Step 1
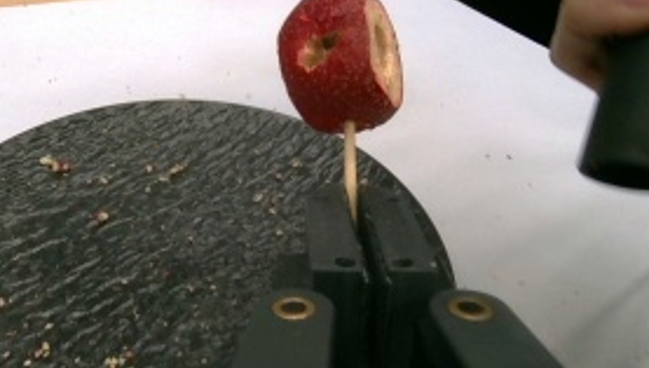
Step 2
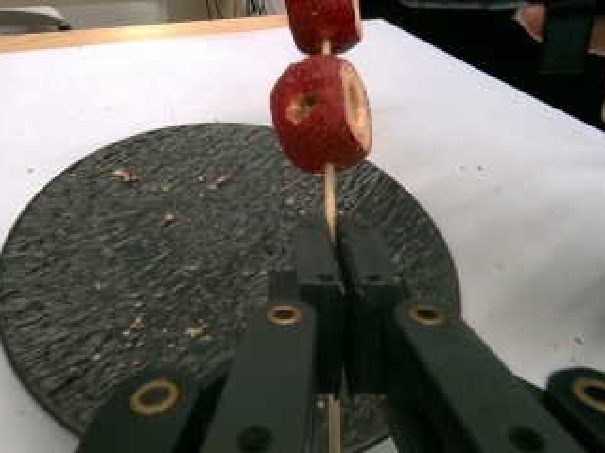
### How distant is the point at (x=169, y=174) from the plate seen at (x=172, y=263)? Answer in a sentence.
The estimated distance from the point at (x=169, y=174) to the plate seen at (x=172, y=263) is 65 millimetres.

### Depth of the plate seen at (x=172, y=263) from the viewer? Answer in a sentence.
The plate seen at (x=172, y=263) appears at a camera distance of 196 millimetres.

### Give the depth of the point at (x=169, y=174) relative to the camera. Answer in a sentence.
The range from the camera to the point at (x=169, y=174) is 236 millimetres.

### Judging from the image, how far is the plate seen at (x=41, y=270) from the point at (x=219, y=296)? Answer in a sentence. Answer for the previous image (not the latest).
The vector from the plate seen at (x=41, y=270) to the point at (x=219, y=296) has a length of 68 millimetres.

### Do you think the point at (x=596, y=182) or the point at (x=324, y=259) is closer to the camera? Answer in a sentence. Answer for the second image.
For the point at (x=596, y=182) versus the point at (x=324, y=259), closer to the camera is the point at (x=324, y=259).

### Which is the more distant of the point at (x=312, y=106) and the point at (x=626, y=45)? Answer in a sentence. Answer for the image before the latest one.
Ranking the point at (x=312, y=106) and the point at (x=626, y=45) by depth, the farther comes out as the point at (x=626, y=45).

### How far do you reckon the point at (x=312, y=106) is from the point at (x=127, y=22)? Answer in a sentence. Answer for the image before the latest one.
The straight-line distance between the point at (x=312, y=106) and the point at (x=127, y=22) is 331 millimetres.

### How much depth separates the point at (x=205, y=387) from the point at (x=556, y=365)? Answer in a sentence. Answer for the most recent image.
The point at (x=556, y=365) is farther from the camera than the point at (x=205, y=387) by 138 millimetres.

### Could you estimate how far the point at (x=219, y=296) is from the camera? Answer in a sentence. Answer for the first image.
Measured from the camera, the point at (x=219, y=296) is 196 millimetres away.

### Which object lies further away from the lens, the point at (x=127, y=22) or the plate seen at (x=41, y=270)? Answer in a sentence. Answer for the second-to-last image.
Of the point at (x=127, y=22) and the plate seen at (x=41, y=270), the one farther from the camera is the point at (x=127, y=22).

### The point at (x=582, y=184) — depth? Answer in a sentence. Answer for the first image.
From where the picture was taken, the point at (x=582, y=184) is about 316 millimetres away.

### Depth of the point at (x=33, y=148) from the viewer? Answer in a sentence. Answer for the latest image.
The distance from the camera to the point at (x=33, y=148) is 255 millimetres.

